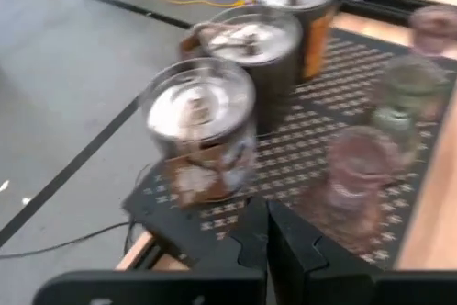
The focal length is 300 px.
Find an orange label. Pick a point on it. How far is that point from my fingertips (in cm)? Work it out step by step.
Where the fingertips would meet: at (267, 213), depth: about 11.0 cm
Orange label: at (320, 25), depth: about 26.4 cm
Forward = object depth - fingertip depth = 26.4 - 11.0 = 15.4 cm
Right of the fingertips: about 6.2 cm
Down from the fingertips: about -14.1 cm
Total distance = sqrt(forward^2 + right^2 + down^2) = sqrt(15.4^2 + 6.2^2 + (-14.1)^2) = 21.8 cm
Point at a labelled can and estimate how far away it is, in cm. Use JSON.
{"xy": [197, 96], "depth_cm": 20.6}
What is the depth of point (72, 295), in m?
0.03
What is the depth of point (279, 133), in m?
0.29
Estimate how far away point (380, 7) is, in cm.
59.2
